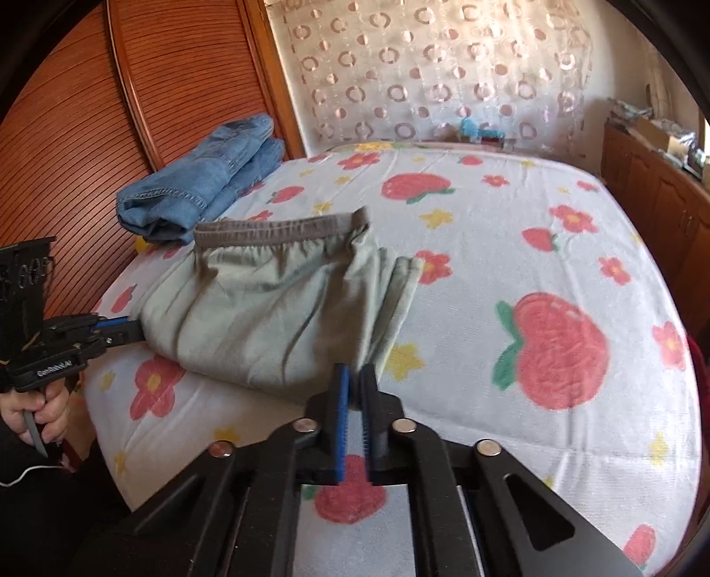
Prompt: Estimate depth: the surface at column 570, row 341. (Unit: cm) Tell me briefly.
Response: Roughly 12.5 cm.

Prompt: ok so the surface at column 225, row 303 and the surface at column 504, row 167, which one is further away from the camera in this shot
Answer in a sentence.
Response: The surface at column 504, row 167 is the more distant one.

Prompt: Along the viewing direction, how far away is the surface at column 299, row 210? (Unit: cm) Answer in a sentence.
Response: It's roughly 29.2 cm from the lens.

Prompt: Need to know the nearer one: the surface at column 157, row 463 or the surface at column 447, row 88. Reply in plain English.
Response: The surface at column 157, row 463, by the look of it.

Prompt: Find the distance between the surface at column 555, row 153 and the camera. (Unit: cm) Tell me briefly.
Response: 131.1 cm or so.

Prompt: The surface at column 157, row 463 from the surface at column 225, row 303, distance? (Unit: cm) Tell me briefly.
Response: Around 12.2 cm, point to point.

